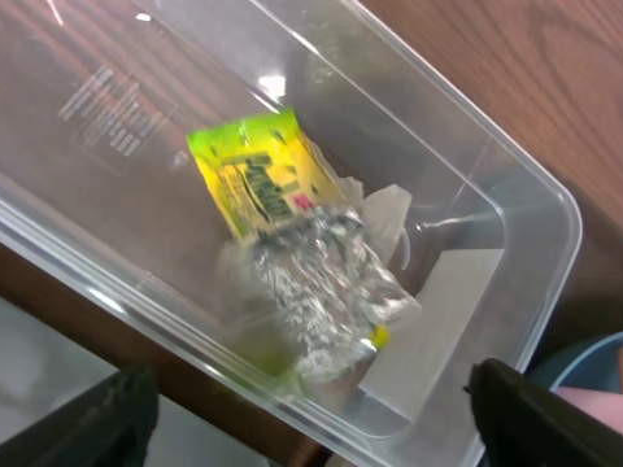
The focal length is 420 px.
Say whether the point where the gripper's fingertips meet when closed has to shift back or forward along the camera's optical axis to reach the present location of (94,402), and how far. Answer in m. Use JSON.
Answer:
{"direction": "back", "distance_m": 0.022}

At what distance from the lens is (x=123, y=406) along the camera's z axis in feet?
0.269

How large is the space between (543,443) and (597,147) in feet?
1.018

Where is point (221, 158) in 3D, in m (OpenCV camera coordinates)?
(-0.042, -0.035, 0.196)

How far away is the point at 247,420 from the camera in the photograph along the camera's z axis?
0.708 feet

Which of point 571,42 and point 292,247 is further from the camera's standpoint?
point 571,42

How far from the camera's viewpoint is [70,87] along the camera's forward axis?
210mm

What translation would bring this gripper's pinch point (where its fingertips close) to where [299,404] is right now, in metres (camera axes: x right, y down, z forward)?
(-0.003, 0.021, 0.040)

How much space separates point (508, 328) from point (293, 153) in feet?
0.401

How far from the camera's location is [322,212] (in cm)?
18.7

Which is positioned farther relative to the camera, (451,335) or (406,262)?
(406,262)

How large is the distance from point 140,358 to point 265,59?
15.8 cm

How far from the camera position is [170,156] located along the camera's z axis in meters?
0.220

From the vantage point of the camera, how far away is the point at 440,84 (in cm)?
16.0

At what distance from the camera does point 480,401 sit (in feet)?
0.313

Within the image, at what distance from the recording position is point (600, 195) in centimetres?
30.5

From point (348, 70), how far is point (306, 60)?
0.86 inches

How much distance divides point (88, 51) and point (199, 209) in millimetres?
98

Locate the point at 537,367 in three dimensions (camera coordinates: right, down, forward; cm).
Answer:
(13.7, 8.1, 25.3)

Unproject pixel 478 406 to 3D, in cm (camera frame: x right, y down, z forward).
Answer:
(3.9, 4.0, 9.7)

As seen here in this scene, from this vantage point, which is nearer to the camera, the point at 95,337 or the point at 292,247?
the point at 292,247

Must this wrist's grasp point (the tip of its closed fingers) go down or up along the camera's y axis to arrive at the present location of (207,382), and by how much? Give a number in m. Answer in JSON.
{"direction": "down", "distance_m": 0.041}

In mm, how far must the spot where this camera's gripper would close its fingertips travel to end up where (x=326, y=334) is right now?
80

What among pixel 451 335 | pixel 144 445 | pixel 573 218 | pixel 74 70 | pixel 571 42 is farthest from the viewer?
pixel 571 42

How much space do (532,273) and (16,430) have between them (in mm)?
235

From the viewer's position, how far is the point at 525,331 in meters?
0.159

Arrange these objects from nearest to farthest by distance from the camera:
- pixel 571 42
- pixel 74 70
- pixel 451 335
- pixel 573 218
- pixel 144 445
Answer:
pixel 144 445 < pixel 573 218 < pixel 451 335 < pixel 74 70 < pixel 571 42
